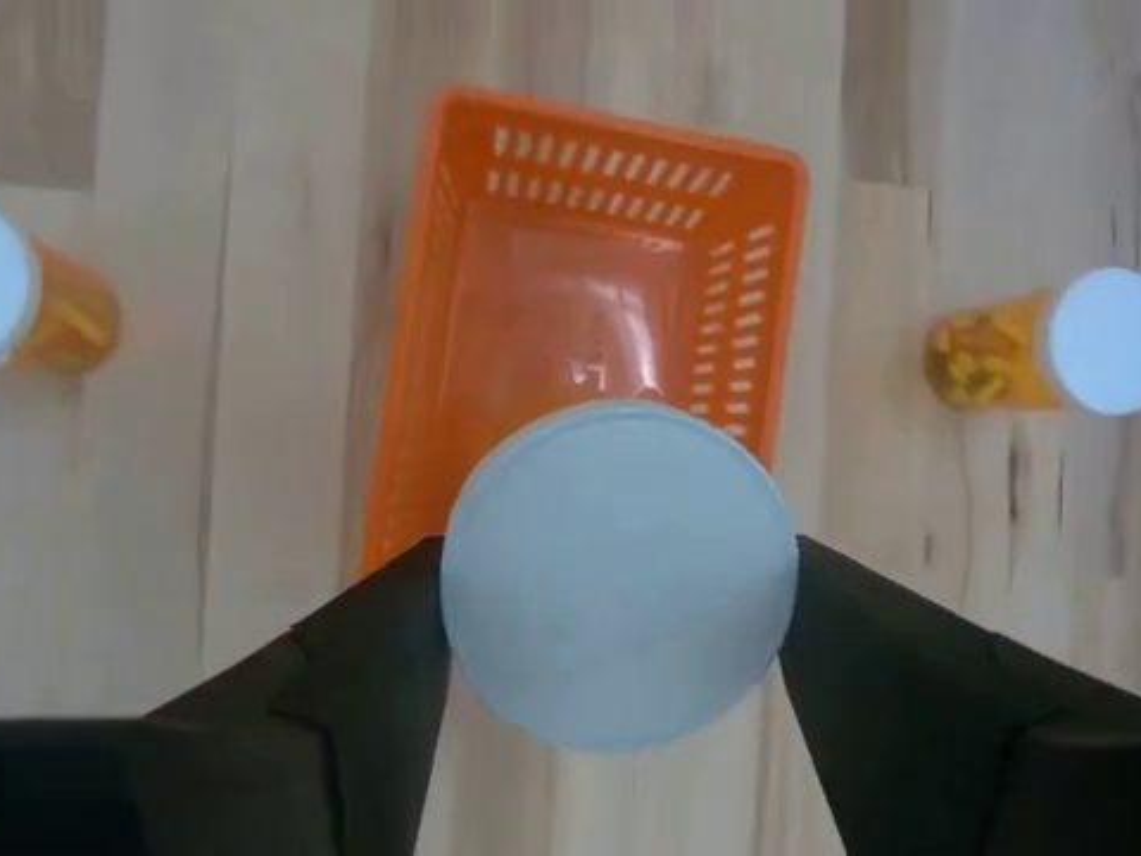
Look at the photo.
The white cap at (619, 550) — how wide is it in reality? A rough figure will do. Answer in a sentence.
The width across the white cap at (619, 550) works out to 4 cm.

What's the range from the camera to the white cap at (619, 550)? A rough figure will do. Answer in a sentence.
Along the camera's viewing axis, the white cap at (619, 550) is 9 cm out.

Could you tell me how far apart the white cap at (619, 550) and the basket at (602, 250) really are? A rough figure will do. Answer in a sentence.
A string stretched from the white cap at (619, 550) to the basket at (602, 250) would measure 20 cm.

